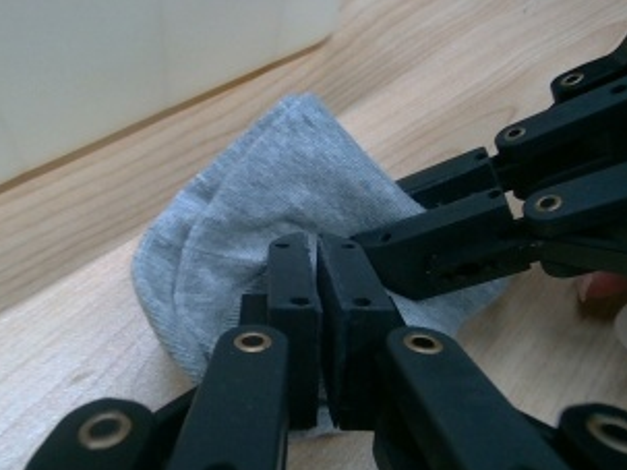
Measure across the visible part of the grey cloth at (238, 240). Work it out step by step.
True size ~ 5.9 cm
Edges: (146, 311), (358, 150)
Size in pixels = sqrt((358 - 146)**2 + (311 - 150)**2) = 266 px
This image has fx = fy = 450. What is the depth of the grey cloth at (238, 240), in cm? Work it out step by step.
Depth = focal length * true size / size in pixels = 450 * 5.9 / 266 = 10.0 cm
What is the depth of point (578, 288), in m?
0.15
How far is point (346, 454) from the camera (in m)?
0.11
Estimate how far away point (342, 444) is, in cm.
11.1
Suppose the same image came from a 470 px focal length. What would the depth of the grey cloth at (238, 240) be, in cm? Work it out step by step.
Depth = focal length * true size / size in pixels = 470 * 5.9 / 266 = 10.4 cm
